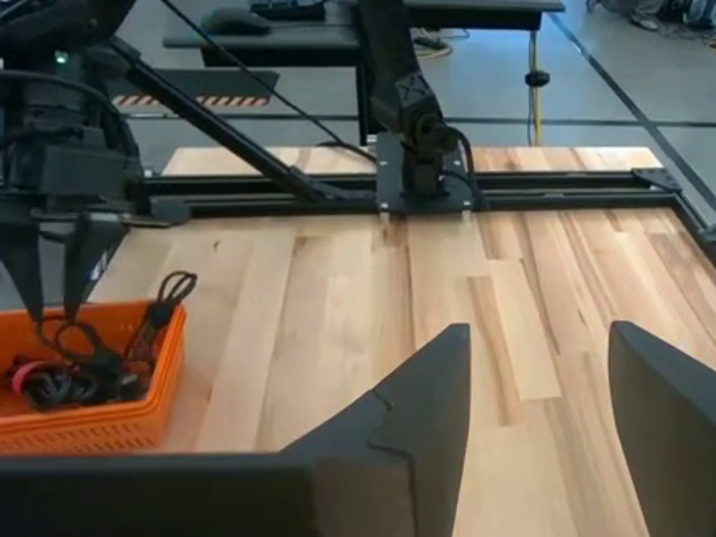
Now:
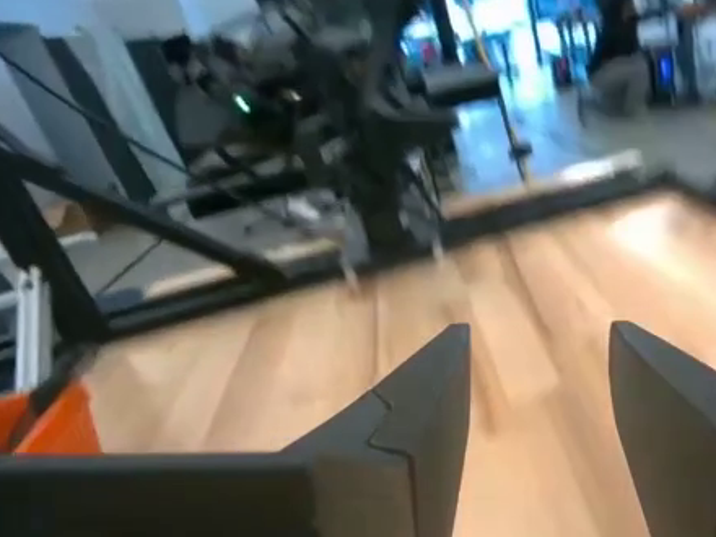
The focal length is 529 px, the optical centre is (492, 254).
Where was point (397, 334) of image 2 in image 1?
[428, 296]
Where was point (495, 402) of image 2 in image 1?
[509, 395]
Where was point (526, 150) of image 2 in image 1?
[544, 80]
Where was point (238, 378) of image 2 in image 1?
[289, 303]
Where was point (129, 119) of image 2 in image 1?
out of view
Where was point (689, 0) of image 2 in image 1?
out of view
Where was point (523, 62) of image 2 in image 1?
out of view
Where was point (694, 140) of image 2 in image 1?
[690, 73]
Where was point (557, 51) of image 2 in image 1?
out of view
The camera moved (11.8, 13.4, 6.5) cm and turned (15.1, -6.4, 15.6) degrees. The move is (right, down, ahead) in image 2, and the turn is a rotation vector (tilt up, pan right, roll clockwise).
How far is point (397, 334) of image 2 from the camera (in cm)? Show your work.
Match in image 1: (428, 296)
Lens distortion: small
With the camera's turn undone = (428, 296) rotated by (-15.1, 6.4, -15.6) degrees = (519, 449)
Disparity in x = 519 − 397 = 122 px
Pixels from centre = 519 − 492 = 27 px
Depth = (focal length × move right − pixels from centre × move ahead) ÷ disparity = (529 × 11.8 − 27 × 6.5) ÷ 122 = (6242.2 − 175.5) ÷ 122 = 6066.7 ÷ 122 = 49.7 cm
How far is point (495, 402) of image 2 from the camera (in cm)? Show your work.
Match in image 1: (509, 395)
Lens distortion: small
With the camera's turn undone = (509, 395) rotated by (-15.1, 6.4, -15.6) degrees = (637, 541)
Disparity in x = 637 − 495 = 142 px
Pixels from centre = 637 − 492 = 145 px
Depth = (focal length × move right − pixels from centre × move ahead) ÷ disparity = (529 × 11.8 − 145 × 6.5) ÷ 142 = (6242.2 − 942.5) ÷ 142 = 5299.7 ÷ 142 = 37.3 cm
